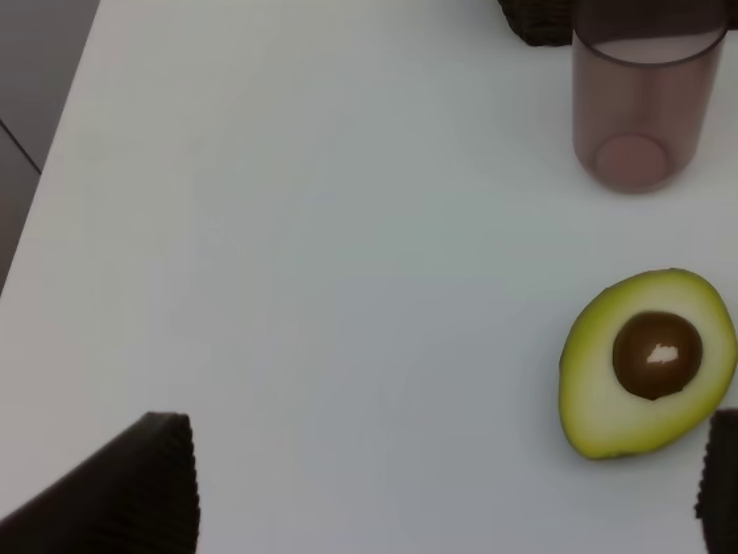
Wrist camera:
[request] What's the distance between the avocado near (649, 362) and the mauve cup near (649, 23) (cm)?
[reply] approx. 13.6 centimetres
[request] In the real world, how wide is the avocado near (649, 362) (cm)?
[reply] approx. 6.5 centimetres
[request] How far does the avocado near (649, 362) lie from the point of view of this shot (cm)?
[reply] approx. 29.0 centimetres
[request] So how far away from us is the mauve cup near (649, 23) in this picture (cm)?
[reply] approx. 32.6 centimetres
